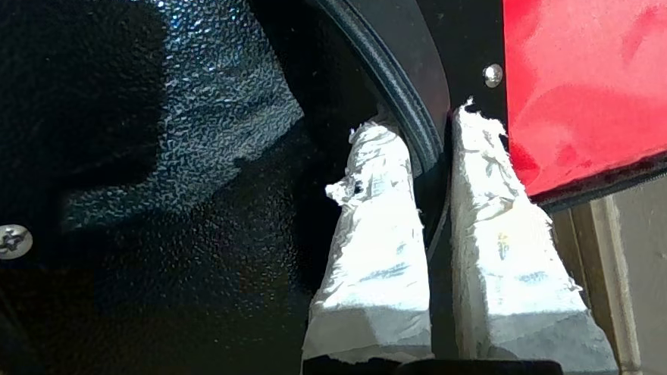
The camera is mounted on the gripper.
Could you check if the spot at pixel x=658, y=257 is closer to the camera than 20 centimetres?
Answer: No.
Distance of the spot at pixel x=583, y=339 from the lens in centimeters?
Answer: The spot at pixel x=583, y=339 is at a depth of 7.4 centimetres.
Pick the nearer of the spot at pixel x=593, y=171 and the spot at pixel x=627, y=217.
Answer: Weighing the spot at pixel x=593, y=171 against the spot at pixel x=627, y=217 for camera distance, the nearer is the spot at pixel x=593, y=171.
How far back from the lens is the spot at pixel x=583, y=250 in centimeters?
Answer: In this image, the depth of the spot at pixel x=583, y=250 is roughly 48.4 centimetres.
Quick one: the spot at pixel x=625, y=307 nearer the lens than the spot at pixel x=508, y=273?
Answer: No.
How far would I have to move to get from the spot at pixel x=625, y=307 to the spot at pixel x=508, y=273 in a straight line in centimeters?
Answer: As the crow flies, the spot at pixel x=625, y=307 to the spot at pixel x=508, y=273 is 49.4 centimetres.
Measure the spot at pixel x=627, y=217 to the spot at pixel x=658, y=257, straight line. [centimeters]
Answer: The distance separating the spot at pixel x=627, y=217 and the spot at pixel x=658, y=257 is roughly 4.5 centimetres.
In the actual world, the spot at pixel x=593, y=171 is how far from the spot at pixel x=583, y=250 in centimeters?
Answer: The estimated distance from the spot at pixel x=583, y=250 to the spot at pixel x=593, y=171 is 25.1 centimetres.
